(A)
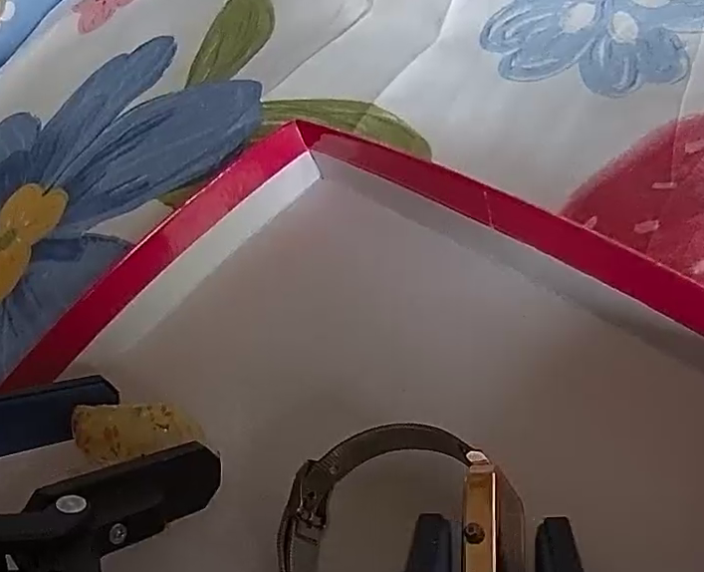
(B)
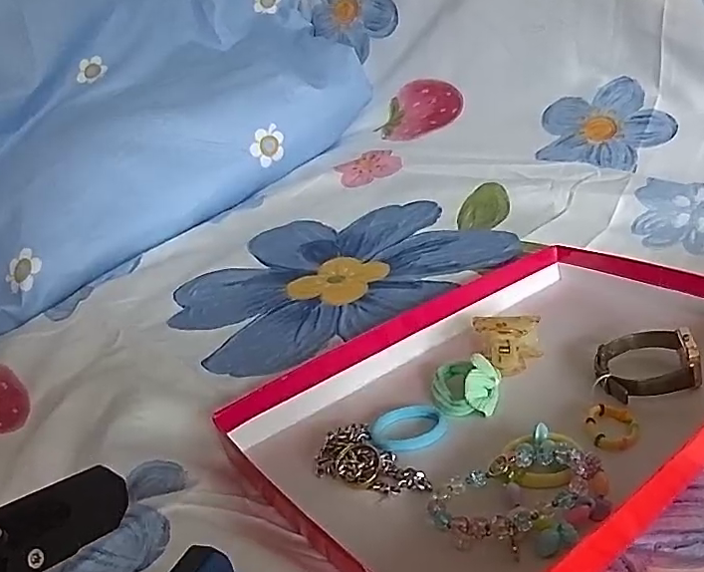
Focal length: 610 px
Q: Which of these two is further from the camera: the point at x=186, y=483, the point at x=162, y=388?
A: The point at x=162, y=388.
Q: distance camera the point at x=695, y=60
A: 50.4 cm.
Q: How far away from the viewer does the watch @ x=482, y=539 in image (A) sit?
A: 10.8 cm.
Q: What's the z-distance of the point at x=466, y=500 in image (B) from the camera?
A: 24.7 cm.
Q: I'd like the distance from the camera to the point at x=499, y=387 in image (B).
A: 32.4 cm.
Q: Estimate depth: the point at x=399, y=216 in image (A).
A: 19.4 cm.
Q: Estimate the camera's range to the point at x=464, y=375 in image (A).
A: 15.0 cm.
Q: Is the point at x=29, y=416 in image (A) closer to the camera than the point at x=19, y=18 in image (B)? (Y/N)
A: Y.
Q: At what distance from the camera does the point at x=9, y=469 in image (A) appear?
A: 18.3 cm.
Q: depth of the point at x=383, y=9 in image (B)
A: 75.1 cm.
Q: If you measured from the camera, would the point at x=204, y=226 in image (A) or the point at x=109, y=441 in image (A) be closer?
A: The point at x=109, y=441 in image (A).
